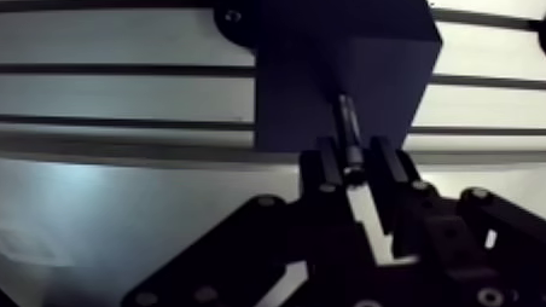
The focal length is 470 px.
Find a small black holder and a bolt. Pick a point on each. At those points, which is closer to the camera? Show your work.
Small black holder: pixel (323, 6), depth ≈ 18.5 cm
Bolt: pixel (488, 295), depth ≈ 8.0 cm
Compare the depths: 8.0 < 18.5
Closer: bolt
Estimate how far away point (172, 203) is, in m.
0.367
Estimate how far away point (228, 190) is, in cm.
35.4
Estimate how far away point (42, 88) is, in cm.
28.9
